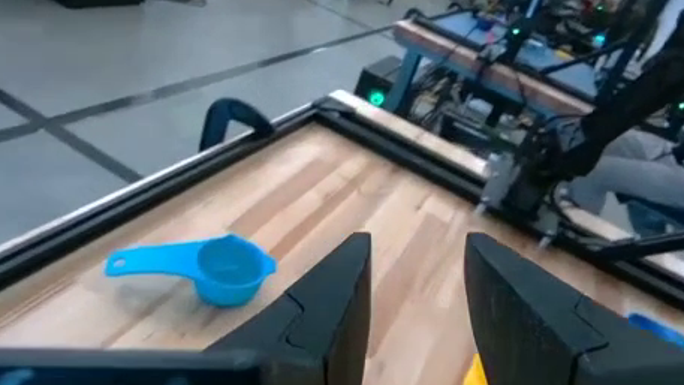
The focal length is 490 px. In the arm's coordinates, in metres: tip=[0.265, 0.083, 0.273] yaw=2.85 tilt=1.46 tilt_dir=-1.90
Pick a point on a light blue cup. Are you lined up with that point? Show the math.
Light blue cup: at (225, 264)
Spot straight below the gripper: below the image
Offset right in the image ≈ -0.079 m
Offset up in the image ≈ 0.276 m
Image right, in the arm's axes = (cos(yaw), sin(yaw)) = (cos(2.85), sin(2.85)) = (-0.958, 0.287)
Image up, in the arm's axes = (-sin(yaw), cos(yaw)) = (-0.287, -0.958)
Move = offset right · image right + offset up · image up = -0.079 · (-0.958, 0.287) + 0.276 · (-0.287, -0.958) = (-0.004, -0.287) m
Target = tip + move = (0.265, 0.083) + (-0.004, -0.287) = (0.261, -0.204) m
Length of the move = √((-0.004)² + (-0.287)²) = 0.287 m
Lined up (within 0.02 m)? 0.287 ≥ 0.02, so no
